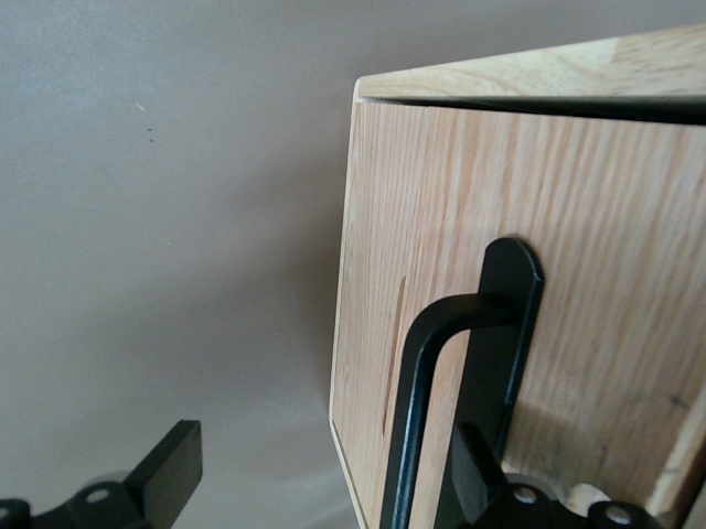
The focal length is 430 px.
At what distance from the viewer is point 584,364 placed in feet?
0.378

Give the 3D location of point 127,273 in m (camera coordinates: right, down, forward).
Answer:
(-0.183, 0.003, 0.341)

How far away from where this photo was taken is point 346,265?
366 mm

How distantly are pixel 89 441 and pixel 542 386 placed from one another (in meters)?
0.410

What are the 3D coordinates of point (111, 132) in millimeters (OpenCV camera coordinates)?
(-174, -98, 302)

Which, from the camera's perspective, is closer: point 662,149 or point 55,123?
point 662,149

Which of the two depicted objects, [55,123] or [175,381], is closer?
[55,123]

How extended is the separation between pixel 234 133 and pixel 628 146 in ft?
0.933

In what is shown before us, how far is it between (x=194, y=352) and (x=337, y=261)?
0.496 ft

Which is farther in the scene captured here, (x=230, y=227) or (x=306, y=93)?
(x=230, y=227)

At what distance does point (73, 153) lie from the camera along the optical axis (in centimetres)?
30.0

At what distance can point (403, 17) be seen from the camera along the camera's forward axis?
0.328 m

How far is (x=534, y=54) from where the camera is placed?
0.437 ft

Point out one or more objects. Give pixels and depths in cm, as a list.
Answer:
- top drawer (574, 276): 11.8 cm

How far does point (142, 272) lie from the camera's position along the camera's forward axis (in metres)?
0.344

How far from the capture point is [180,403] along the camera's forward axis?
1.304 ft

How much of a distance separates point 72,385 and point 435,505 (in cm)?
32.5

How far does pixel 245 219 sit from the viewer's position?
1.154 ft
